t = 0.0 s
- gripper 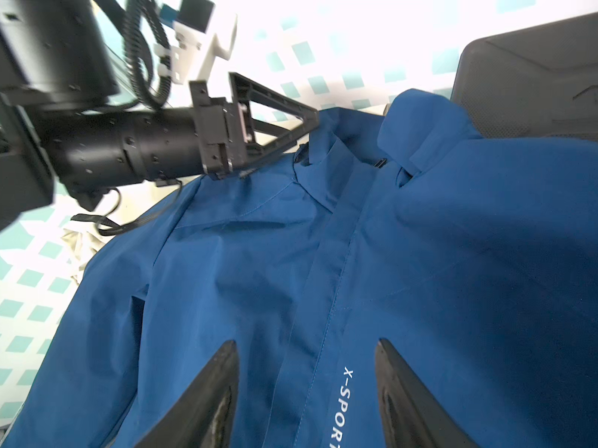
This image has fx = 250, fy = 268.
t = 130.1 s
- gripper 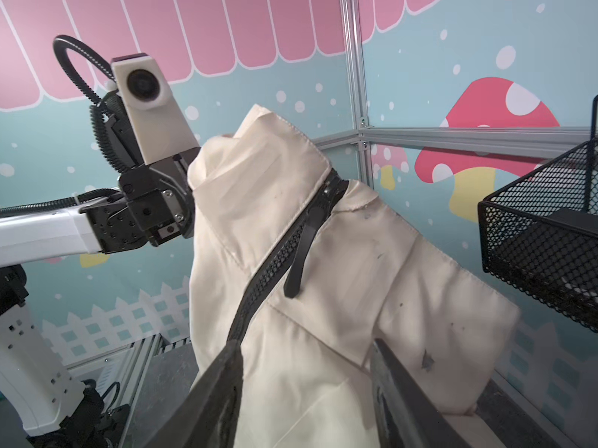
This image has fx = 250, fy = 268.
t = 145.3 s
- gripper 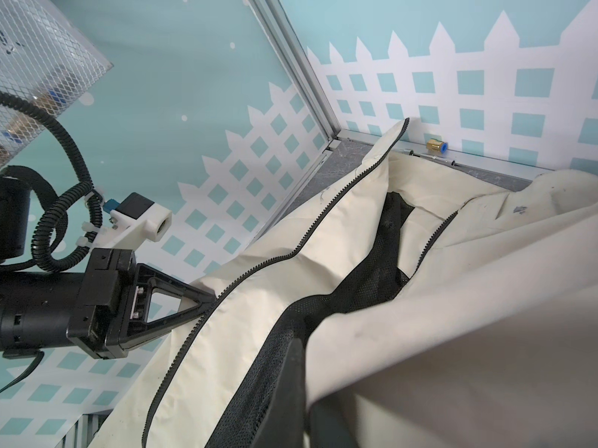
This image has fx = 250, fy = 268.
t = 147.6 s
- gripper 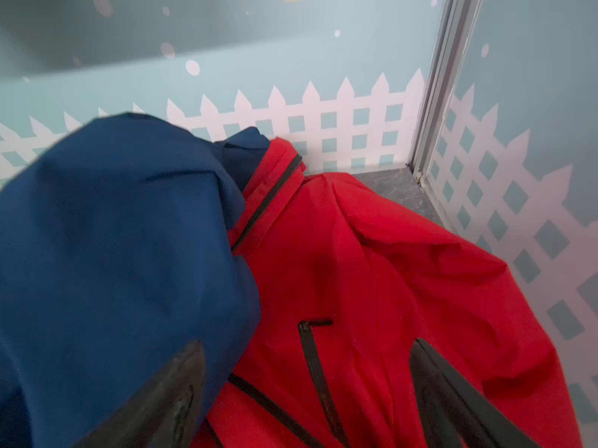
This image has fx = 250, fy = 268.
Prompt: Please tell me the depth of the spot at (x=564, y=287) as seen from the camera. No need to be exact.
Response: about 282 millimetres

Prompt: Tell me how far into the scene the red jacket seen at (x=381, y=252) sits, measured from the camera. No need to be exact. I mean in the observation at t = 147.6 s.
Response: about 307 millimetres

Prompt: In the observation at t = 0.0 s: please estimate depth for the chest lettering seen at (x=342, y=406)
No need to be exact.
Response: about 183 millimetres

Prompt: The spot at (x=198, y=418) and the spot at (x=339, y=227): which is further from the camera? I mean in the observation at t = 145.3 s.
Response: the spot at (x=339, y=227)

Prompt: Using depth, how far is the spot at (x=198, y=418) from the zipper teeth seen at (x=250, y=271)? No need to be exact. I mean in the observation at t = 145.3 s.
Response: about 129 millimetres

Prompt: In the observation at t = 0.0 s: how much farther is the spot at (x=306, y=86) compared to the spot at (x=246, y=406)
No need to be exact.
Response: about 220 millimetres

